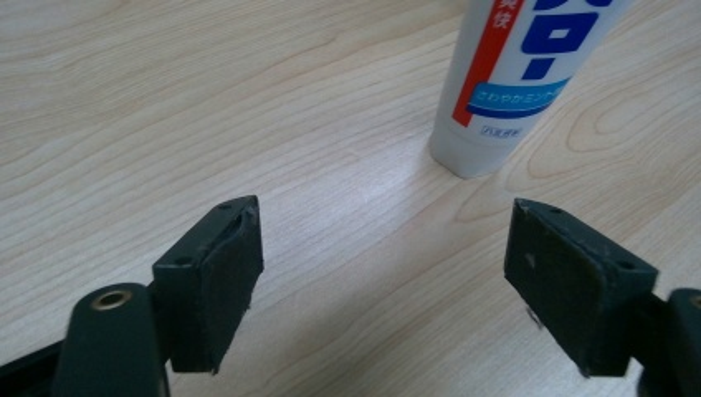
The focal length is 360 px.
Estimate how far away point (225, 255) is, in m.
0.07
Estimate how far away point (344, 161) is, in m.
0.17
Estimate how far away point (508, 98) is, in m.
0.12
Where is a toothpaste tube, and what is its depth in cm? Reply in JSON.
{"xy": [529, 40], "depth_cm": 10.5}
